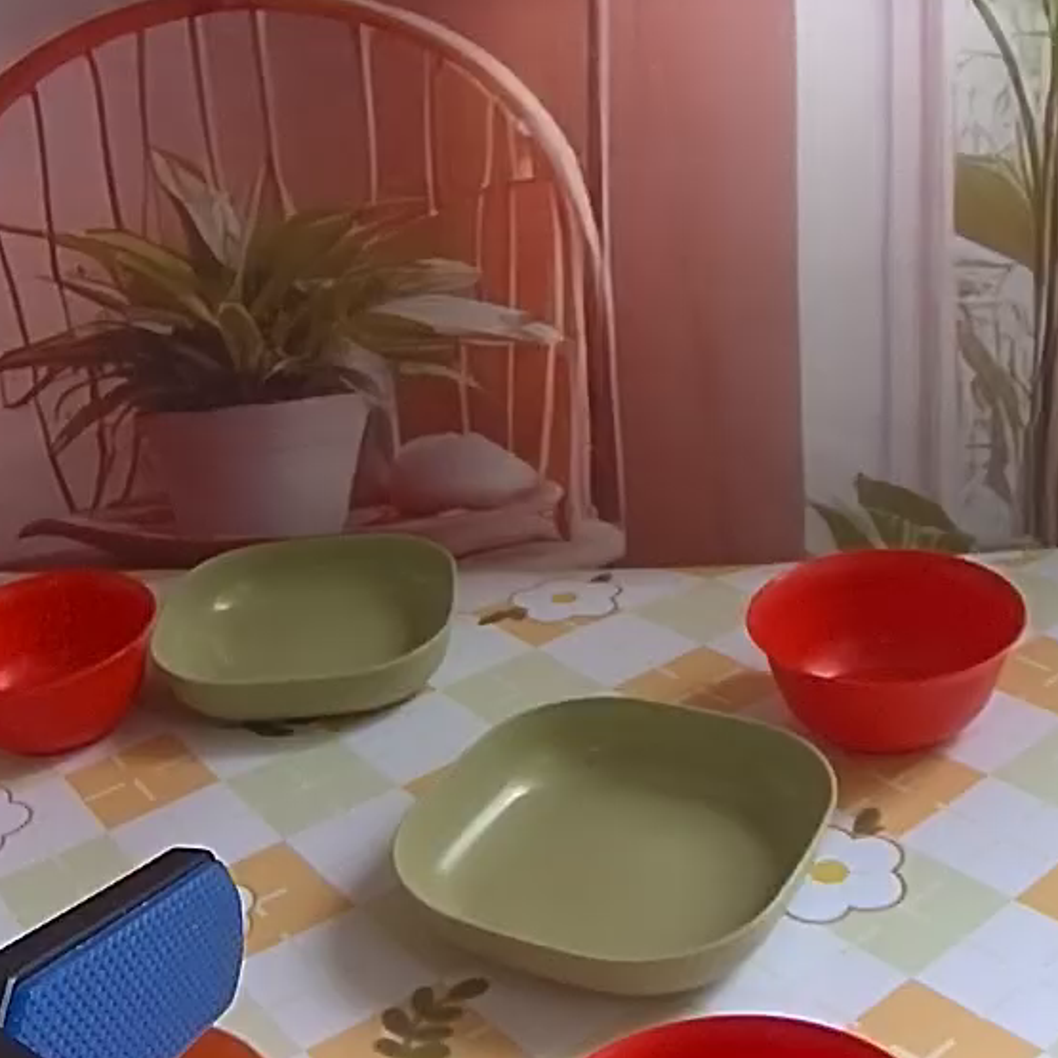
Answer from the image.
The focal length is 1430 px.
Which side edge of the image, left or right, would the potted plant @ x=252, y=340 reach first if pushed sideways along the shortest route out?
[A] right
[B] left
B
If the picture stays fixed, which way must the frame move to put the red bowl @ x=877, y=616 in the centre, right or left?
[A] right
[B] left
A
